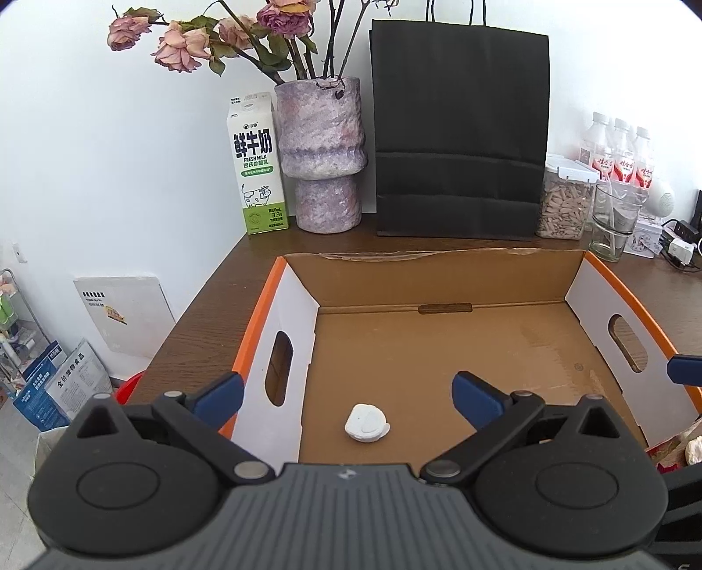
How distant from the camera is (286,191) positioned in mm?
542

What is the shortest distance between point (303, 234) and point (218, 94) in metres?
0.323

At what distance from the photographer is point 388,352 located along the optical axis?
0.296 metres

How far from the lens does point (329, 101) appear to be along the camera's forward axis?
0.388 metres

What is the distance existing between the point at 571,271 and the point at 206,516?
1.261 feet

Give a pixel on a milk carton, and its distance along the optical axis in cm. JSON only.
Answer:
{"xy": [257, 167], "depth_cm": 47.6}

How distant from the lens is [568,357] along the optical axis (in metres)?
0.263

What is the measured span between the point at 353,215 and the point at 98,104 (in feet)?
2.177

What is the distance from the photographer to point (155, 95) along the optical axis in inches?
19.24

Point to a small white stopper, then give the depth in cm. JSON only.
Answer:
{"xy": [367, 422], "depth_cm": 22.2}

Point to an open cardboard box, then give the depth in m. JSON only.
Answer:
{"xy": [439, 281], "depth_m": 0.325}

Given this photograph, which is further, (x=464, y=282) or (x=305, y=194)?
(x=305, y=194)

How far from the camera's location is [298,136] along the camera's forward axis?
0.418 metres

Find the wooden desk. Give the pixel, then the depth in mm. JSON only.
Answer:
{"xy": [206, 290], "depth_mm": 407}

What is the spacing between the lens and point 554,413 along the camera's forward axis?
0.263 ft

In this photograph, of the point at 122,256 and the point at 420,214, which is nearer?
the point at 420,214

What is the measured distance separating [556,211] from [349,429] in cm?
45.9

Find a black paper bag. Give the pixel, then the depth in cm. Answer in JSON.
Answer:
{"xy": [456, 132], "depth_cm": 39.9}

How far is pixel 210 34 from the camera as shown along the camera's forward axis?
11.95 inches

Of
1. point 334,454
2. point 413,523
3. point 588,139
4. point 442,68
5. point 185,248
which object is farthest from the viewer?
point 185,248

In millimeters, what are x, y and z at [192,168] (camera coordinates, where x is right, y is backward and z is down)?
(-318, -581, -255)

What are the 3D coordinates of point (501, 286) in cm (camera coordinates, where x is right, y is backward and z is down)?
(16.3, -32.3, -0.8)
